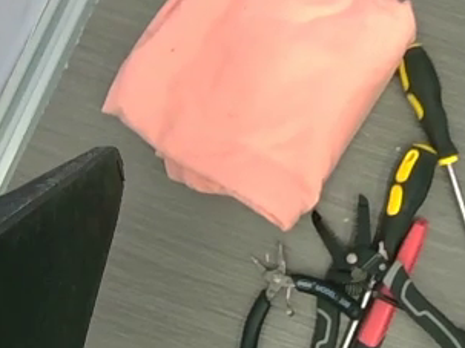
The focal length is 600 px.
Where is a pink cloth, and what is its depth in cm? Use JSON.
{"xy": [250, 80], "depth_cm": 48.2}
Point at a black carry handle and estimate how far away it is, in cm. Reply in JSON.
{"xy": [448, 336], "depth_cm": 41.7}
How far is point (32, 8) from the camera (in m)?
0.539
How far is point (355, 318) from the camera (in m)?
0.445
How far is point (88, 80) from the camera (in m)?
0.513
